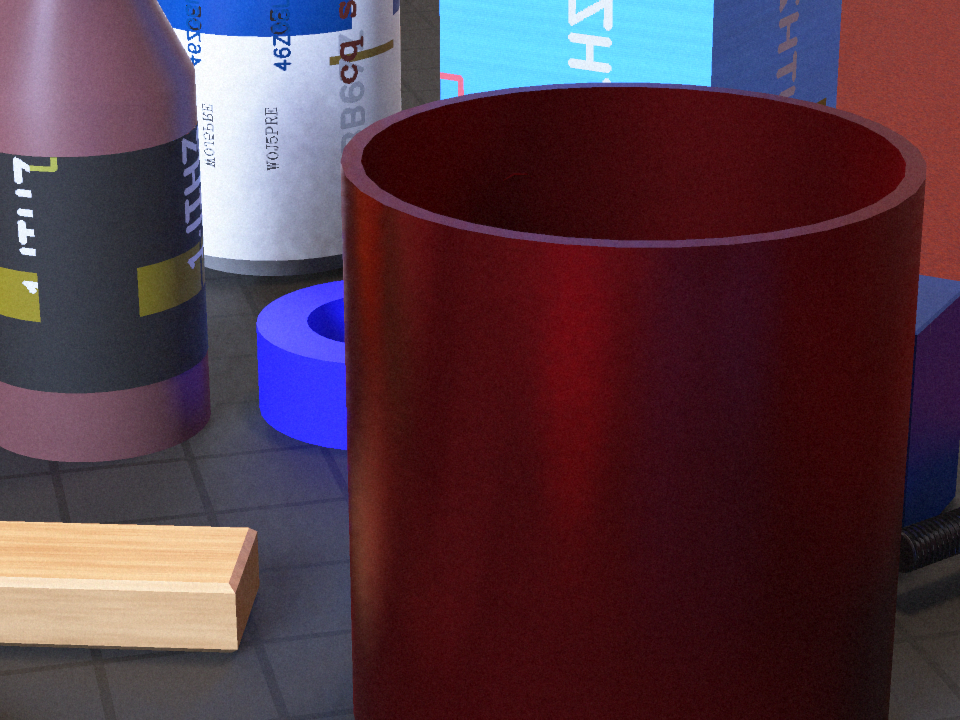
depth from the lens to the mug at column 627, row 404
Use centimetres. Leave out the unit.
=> 32.1
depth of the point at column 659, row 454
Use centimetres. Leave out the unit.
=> 32.4
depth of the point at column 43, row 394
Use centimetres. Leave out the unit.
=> 47.4
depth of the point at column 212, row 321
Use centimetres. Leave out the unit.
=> 55.4
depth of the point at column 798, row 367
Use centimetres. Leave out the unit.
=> 32.5
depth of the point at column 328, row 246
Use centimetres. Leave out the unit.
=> 57.9
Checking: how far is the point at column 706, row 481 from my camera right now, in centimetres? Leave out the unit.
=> 32.6
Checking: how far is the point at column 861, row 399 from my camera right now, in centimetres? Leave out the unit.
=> 33.5
